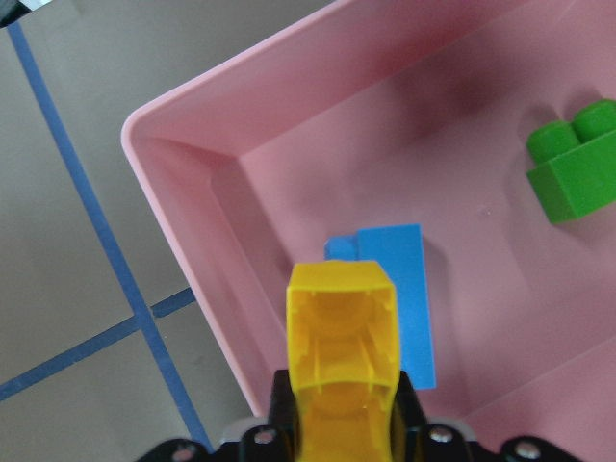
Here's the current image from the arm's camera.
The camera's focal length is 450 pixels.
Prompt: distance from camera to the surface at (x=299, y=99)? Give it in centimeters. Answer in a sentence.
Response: The depth of the surface at (x=299, y=99) is 25.1 centimetres.

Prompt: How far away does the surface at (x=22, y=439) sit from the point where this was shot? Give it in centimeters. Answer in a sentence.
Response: Along the camera's viewing axis, the surface at (x=22, y=439) is 30.1 centimetres out.

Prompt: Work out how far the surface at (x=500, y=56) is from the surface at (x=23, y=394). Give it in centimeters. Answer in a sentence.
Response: The surface at (x=23, y=394) lies at a distance from the surface at (x=500, y=56) of about 38.3 centimetres.

